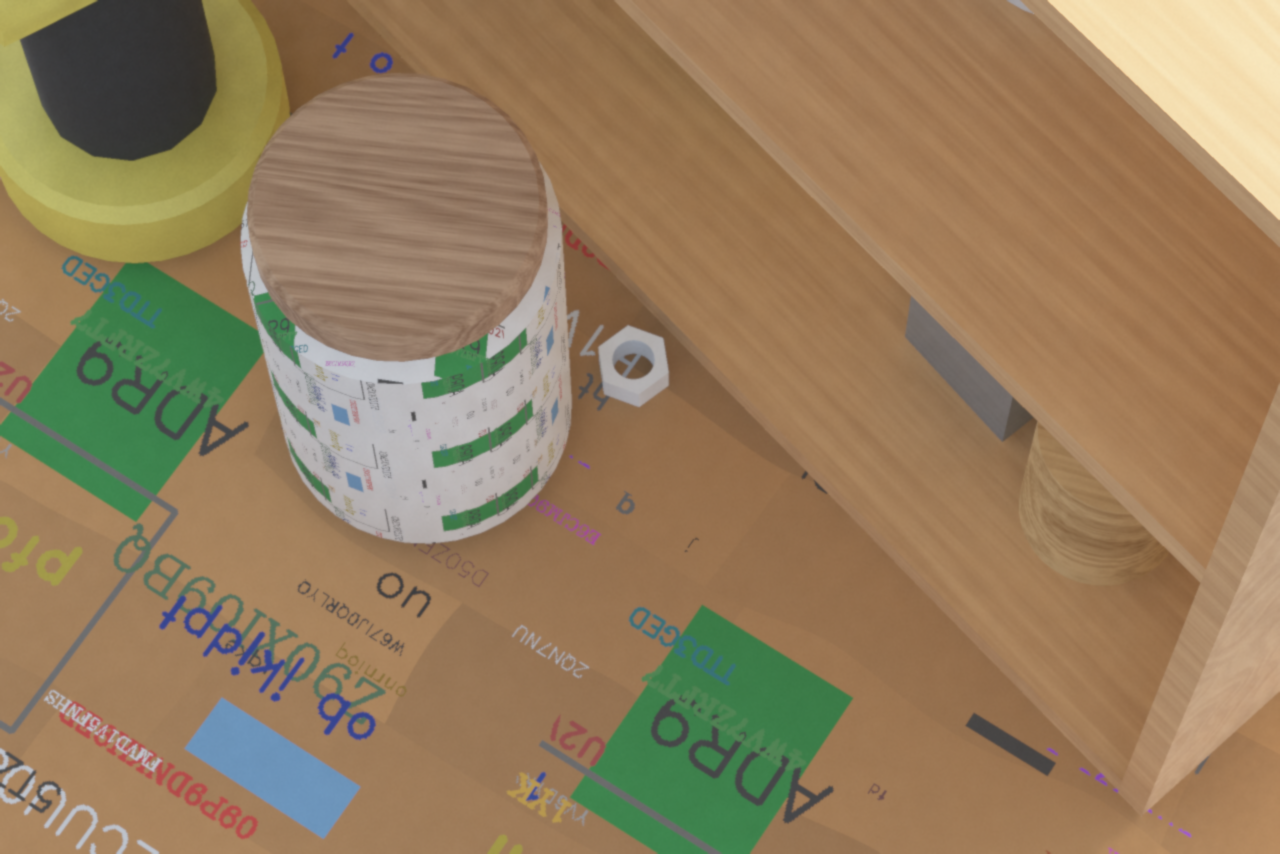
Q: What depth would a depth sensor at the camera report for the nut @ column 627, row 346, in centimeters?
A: about 112.3 cm
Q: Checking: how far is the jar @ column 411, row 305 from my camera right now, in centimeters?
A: about 97.5 cm
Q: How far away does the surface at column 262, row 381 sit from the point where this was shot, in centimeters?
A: about 112.6 cm
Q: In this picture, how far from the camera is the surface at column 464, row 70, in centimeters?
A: about 115.3 cm
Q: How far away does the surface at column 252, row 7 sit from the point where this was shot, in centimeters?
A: about 113.6 cm
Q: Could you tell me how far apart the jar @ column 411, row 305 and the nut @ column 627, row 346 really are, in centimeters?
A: about 15.8 cm
